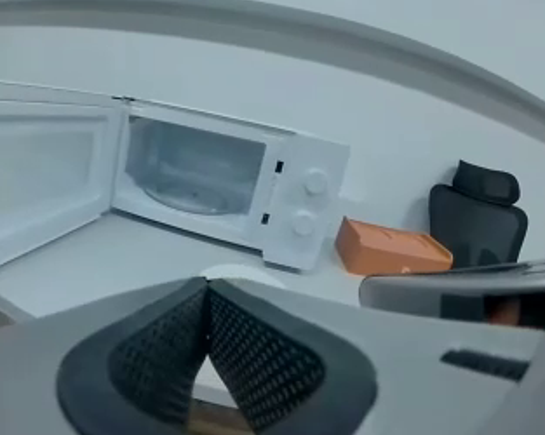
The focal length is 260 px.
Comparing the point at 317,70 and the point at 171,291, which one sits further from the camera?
the point at 317,70

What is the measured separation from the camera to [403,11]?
86.6 cm

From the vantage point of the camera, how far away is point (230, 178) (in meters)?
0.759

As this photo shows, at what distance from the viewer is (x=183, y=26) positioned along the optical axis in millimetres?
944

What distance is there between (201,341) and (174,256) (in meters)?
0.375

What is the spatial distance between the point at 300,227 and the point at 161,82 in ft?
3.312

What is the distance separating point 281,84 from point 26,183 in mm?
1055

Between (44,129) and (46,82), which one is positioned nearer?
(44,129)

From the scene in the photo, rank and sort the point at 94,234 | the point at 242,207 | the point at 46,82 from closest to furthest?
the point at 94,234 < the point at 242,207 < the point at 46,82

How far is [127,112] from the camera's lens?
425 millimetres

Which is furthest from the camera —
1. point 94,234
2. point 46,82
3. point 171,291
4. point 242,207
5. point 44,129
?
point 46,82

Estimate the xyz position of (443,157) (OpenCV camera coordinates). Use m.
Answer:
(0.853, -0.255, 1.228)

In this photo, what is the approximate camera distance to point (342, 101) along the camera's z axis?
111.6 cm

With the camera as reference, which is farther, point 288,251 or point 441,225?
point 441,225

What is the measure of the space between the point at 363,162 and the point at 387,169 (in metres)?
0.128

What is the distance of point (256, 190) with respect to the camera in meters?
0.496

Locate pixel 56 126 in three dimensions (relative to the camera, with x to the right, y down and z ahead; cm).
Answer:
(-30.4, -11.9, 27.7)

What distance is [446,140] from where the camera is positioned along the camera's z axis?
120.0 centimetres

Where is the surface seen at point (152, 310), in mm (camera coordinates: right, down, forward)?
(-39, 33, 84)

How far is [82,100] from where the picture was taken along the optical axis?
301mm

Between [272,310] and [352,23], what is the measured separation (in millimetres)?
1174

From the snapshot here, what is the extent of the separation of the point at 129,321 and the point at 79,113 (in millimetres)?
387

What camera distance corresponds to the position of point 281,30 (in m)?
0.987
